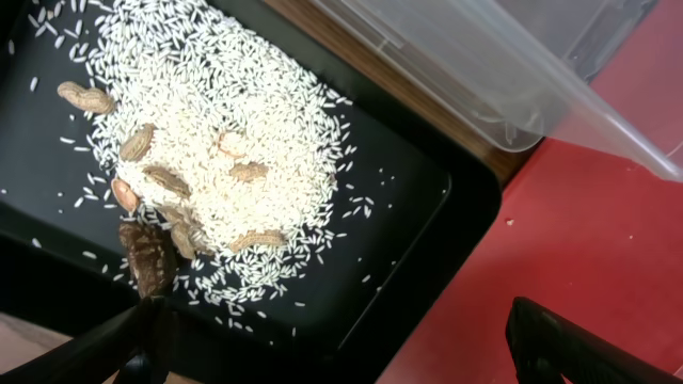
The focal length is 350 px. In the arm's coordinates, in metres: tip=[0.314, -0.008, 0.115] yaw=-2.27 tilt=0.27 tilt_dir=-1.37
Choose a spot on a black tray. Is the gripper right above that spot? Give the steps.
Black tray: at (356, 320)
Where the gripper would land: (306, 201)
Gap right in the image ≈ 0.035 m
Gap up in the image ≈ -0.090 m
Image right, in the arm's axes = (cos(yaw), sin(yaw)) = (cos(-2.27), sin(-2.27)) = (-0.644, -0.765)
Image up, in the arm's axes = (-sin(yaw), cos(yaw)) = (0.765, -0.644)
Move = gap right × image right + gap up × image up = 0.035 × (-0.644, -0.765) + (-0.090) × (0.765, -0.644) = (-0.091, 0.031) m
Goal = tip + move = (0.314, -0.008) + (-0.091, 0.031) = (0.223, 0.023) m
Length of the move = √((-0.091)² + 0.031²) = 0.096 m
Lined up (within 0.02 m)? 0.096 ≥ 0.02, so no
